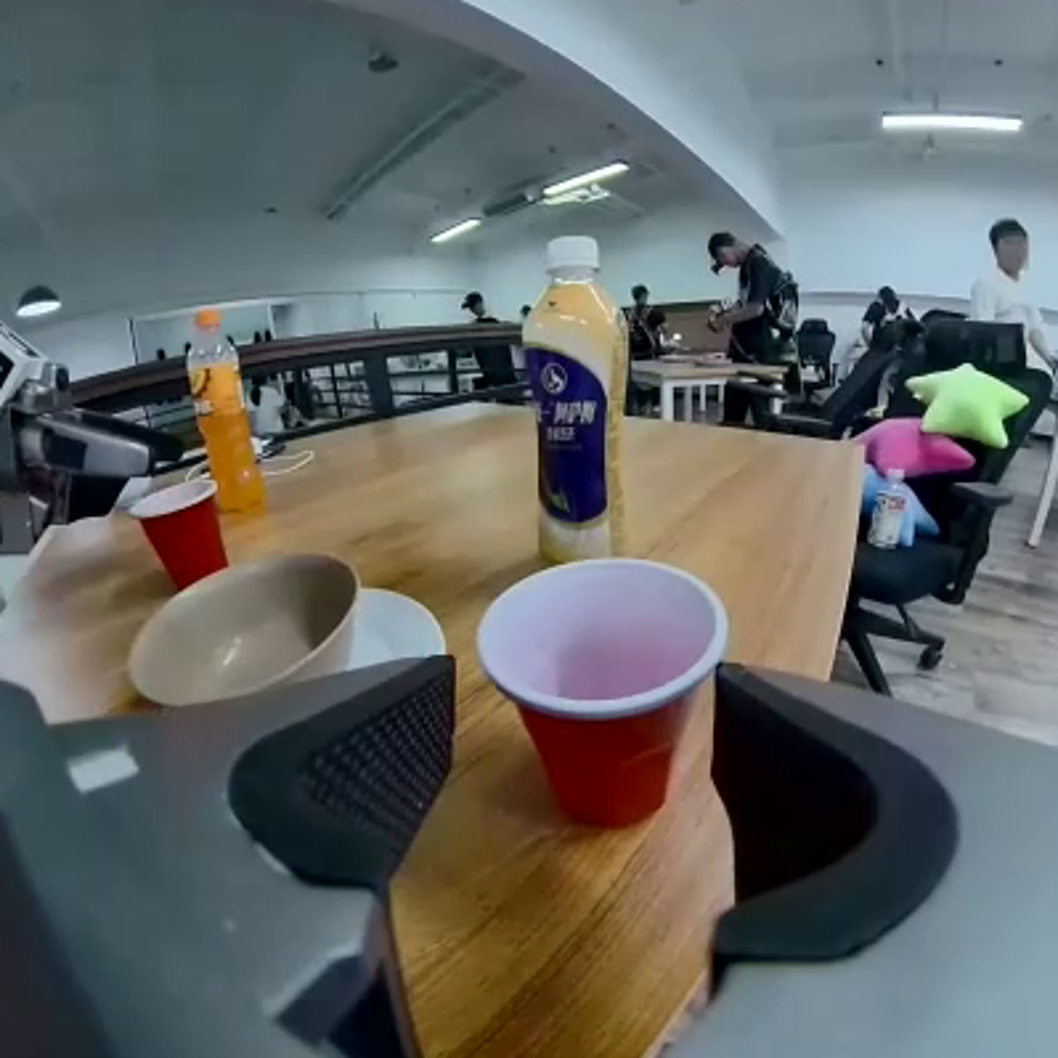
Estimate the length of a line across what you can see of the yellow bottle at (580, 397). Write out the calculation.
Physical size ≈ 5.5 cm
Edges: (532, 402), (625, 394)
Apparent size = sqrt((625 - 532)^2 + (402 - 394)^2) = 93 px
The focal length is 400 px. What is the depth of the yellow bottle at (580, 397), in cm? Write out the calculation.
Depth = focal length * physical size / apparent size = 400 * 5.5 / 93 = 23.7 cm
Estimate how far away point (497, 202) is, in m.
4.880
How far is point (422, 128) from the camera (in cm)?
327.9
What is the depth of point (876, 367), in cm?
136.8
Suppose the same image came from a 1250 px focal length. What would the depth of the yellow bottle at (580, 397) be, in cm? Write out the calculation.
Depth = focal length * physical size / apparent size = 1250 * 5.5 / 93 = 73.9 cm
